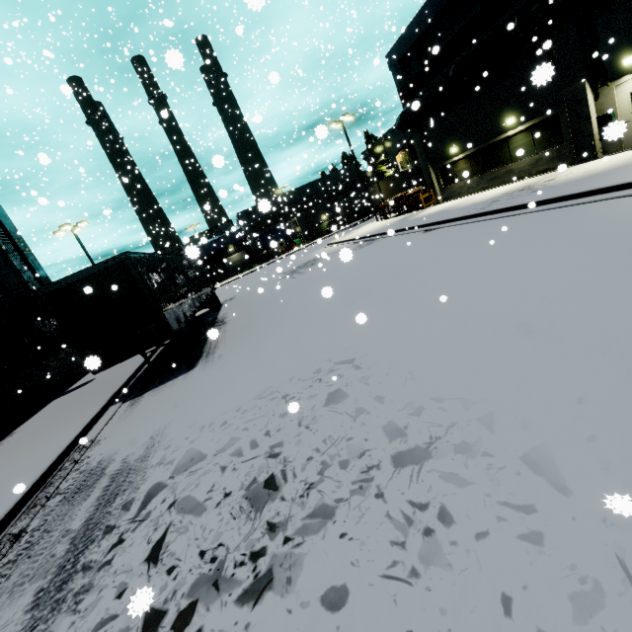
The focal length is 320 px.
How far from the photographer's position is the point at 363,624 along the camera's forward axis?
6.95 ft

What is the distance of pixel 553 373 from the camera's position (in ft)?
11.5

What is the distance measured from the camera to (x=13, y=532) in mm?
5078

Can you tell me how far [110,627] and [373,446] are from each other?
2967mm

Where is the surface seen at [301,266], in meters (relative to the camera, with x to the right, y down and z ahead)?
(-1.19, -4.14, 26.22)

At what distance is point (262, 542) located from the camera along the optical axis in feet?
9.95

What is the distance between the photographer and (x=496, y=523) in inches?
92.3

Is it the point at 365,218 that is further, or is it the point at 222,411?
the point at 365,218

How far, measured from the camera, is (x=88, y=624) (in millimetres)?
3008

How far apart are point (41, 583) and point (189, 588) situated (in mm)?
2446

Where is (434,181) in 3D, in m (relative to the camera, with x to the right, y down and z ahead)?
(9.00, -10.20, 23.91)

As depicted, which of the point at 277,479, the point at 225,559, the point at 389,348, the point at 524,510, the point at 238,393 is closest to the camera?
the point at 524,510

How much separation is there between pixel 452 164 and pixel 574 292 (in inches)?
809

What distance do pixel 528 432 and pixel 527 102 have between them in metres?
19.2

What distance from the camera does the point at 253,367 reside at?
7852 millimetres

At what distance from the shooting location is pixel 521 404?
328 centimetres

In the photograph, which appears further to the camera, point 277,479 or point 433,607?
point 277,479

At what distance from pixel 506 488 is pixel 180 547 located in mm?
3307

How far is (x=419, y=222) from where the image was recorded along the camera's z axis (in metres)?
18.4

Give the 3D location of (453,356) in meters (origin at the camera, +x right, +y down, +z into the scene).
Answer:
(2.01, 0.60, 4.62)

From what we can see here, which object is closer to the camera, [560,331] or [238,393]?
[560,331]

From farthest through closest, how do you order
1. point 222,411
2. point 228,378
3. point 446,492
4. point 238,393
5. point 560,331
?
point 228,378 > point 238,393 > point 222,411 > point 560,331 > point 446,492

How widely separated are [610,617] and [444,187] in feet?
84.7
